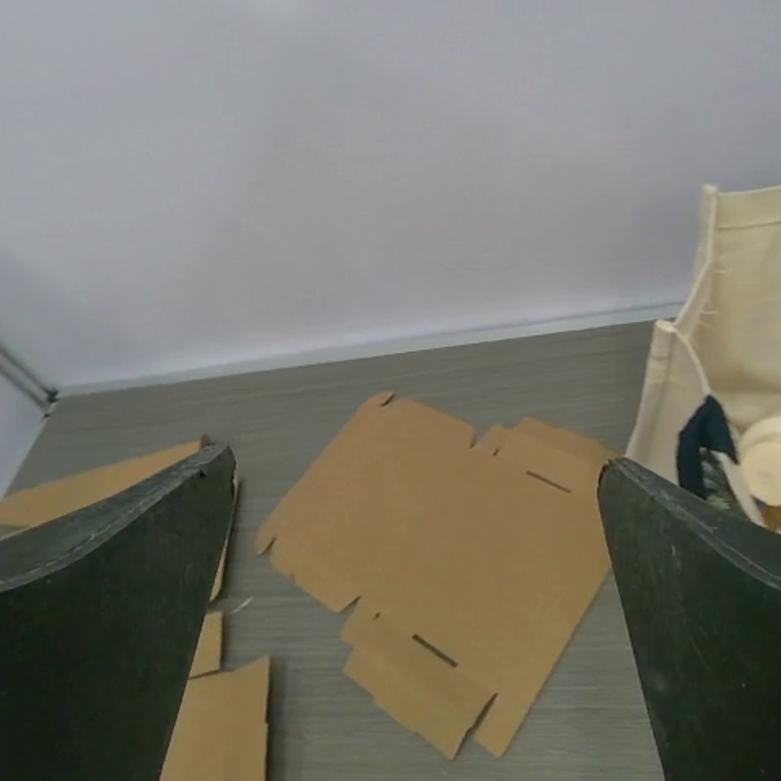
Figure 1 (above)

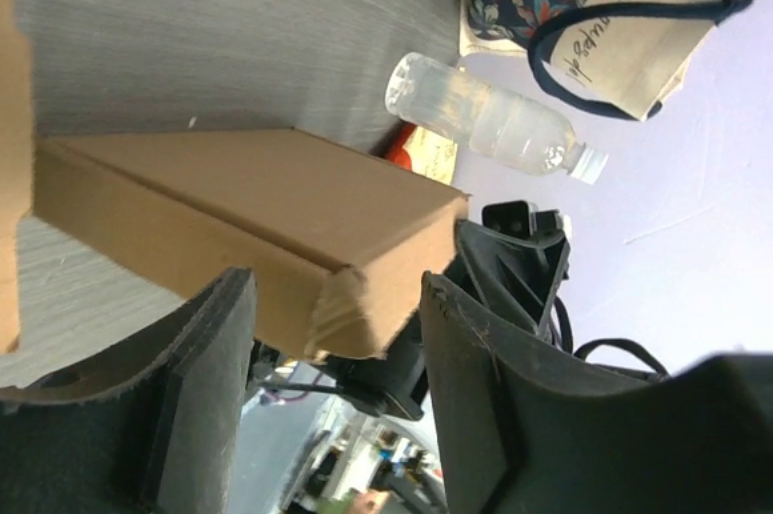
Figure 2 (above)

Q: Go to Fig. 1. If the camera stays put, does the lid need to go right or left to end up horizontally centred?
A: Left
